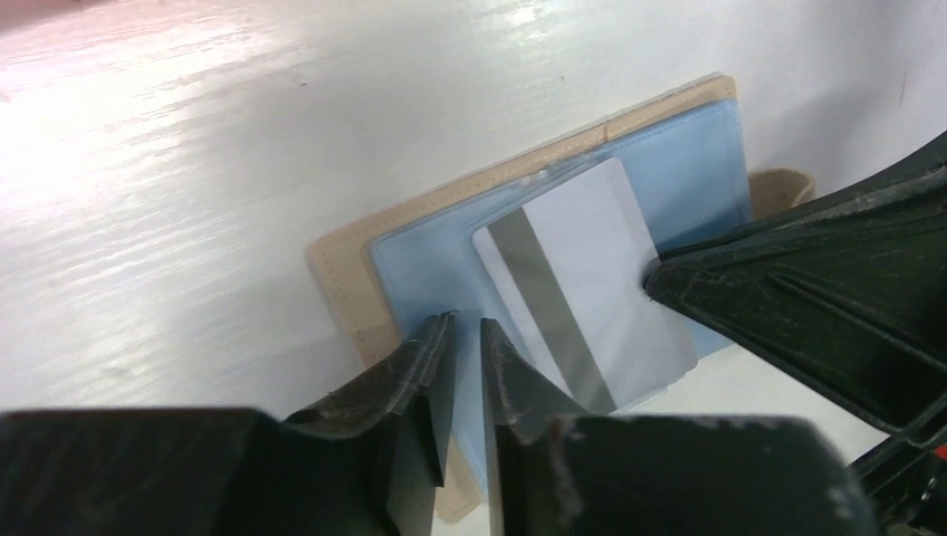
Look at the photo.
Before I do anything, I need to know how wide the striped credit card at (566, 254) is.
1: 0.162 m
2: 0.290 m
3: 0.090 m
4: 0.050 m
4

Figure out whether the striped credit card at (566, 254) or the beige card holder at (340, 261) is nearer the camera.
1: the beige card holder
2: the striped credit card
1

